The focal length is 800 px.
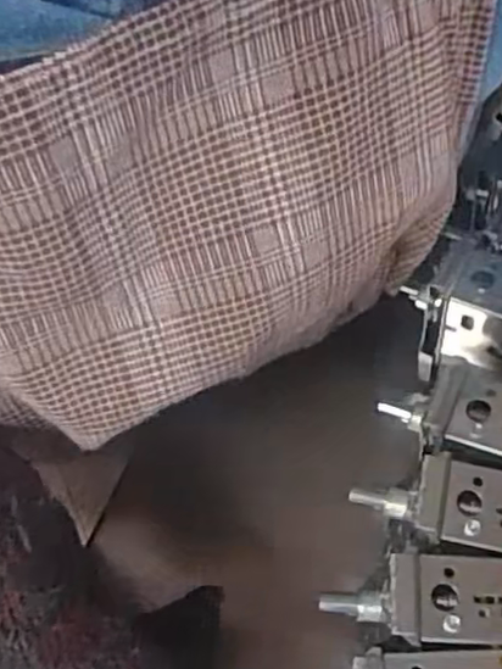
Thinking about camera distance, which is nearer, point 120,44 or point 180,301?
point 120,44

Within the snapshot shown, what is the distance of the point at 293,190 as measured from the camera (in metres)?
0.189

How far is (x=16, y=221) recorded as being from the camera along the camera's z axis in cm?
16.3

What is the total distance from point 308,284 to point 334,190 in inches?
0.93

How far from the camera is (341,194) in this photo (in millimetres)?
194

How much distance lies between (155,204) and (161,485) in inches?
6.32

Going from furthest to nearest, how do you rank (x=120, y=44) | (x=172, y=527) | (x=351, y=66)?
(x=172, y=527) → (x=351, y=66) → (x=120, y=44)

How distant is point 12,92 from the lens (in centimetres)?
14.8

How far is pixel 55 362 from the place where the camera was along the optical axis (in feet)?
0.635

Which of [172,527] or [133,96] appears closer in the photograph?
[133,96]

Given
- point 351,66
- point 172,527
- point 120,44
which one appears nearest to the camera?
point 120,44

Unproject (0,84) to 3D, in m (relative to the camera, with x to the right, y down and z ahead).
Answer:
(-0.044, -0.043, 0.146)

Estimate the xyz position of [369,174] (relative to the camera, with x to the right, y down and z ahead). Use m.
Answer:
(0.029, -0.038, 0.197)

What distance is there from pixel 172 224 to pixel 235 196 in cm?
1.6

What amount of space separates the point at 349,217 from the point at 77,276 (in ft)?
0.220

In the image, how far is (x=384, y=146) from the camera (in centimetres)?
19.6

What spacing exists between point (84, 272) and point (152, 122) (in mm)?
35

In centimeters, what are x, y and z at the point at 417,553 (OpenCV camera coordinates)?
(4.2, 5.5, 19.5)

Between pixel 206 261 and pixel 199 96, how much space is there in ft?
0.123

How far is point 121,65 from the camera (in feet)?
0.519

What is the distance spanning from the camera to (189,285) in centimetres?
19.5

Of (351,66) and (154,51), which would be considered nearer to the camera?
(154,51)

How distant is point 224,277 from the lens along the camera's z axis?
194mm
